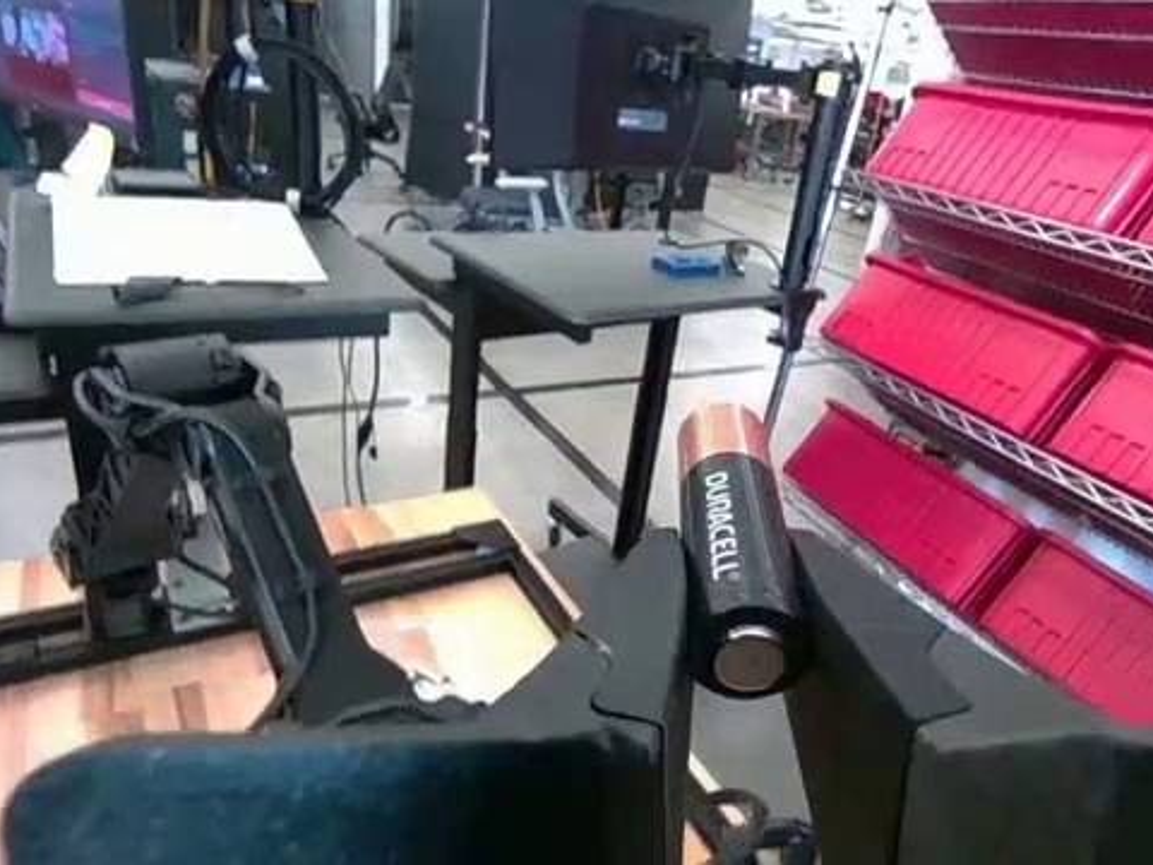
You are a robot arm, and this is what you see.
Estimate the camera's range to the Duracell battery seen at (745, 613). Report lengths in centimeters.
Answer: 8.7 centimeters
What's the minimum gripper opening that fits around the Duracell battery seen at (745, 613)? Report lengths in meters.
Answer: 0.013 meters
